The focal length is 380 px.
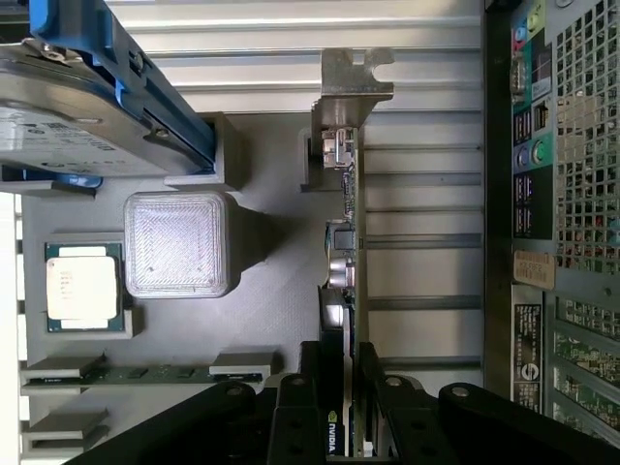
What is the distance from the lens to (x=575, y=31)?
16.7 centimetres

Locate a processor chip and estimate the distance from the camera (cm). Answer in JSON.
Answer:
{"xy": [83, 285], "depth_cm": 22.4}

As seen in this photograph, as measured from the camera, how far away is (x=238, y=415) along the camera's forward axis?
0.100 metres

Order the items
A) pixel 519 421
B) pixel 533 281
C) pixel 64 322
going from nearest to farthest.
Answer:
pixel 519 421, pixel 533 281, pixel 64 322

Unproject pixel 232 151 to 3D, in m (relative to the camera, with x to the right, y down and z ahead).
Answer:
(-0.044, -0.048, 0.216)

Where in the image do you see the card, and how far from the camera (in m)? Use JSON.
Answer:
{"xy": [341, 243], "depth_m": 0.153}

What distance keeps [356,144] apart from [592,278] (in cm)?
11.3

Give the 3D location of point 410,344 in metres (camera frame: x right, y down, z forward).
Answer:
(0.063, 0.068, 0.243)

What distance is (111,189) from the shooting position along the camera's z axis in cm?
23.6

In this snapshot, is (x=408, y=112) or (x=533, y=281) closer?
(x=533, y=281)

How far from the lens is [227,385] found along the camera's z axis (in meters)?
0.108

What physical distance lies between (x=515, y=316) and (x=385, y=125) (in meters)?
0.139

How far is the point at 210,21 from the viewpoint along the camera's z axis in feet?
0.796

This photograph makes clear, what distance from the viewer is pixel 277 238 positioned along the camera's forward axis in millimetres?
236

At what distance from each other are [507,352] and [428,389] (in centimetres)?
5.4

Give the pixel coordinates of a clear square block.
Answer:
(179, 243)

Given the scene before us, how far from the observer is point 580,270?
0.539ft

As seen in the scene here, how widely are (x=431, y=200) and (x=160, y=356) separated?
0.197 metres

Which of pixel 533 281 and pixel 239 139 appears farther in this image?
pixel 239 139

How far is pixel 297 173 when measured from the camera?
0.237 meters
